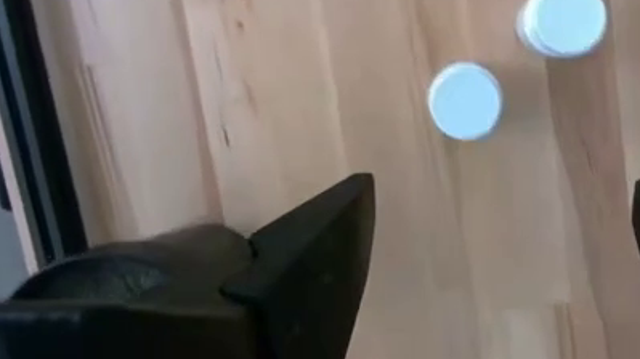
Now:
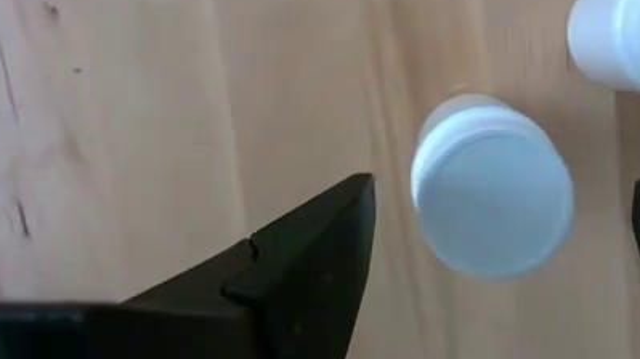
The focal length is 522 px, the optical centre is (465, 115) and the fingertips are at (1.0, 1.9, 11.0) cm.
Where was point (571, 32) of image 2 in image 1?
[517, 25]
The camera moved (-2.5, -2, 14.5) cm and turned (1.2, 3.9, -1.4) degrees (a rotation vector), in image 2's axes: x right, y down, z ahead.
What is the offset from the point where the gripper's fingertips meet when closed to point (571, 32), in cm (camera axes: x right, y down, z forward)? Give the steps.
Match in image 1: (517, 25)
Lens distortion: small
With the camera's turn undone = (517, 25) rotated by (-1.2, -3.9, 1.4) degrees = (483, 37)
Disparity in x = 483 - 571 = -88 px
Pixels from centre = 483 - 465 = 18 px
Depth = (focal length · move right - pixels from centre · move ahead) / disparity = (522 · (-2.5) - 18 · 14.5) / (-88) = (-1305 - 261) / (-88) = -1566 / (-88) = 17.8 cm
Right of the camera = (x - centre x) · depth / focal length = (571 - 465) · 17.8 / 522 = 3.6 cm
Down from the camera = (y - centre y) · depth / focal length = (32 - 115) · 17.8 / 522 = -2.8 cm
From the fingertips = (right, down, depth) - fingertips = (3.6, -2.8, 17.8) - (1.0, 1.9, 11.0) = (2.6, -4.7, 6.8) cm
Between the fingers? no
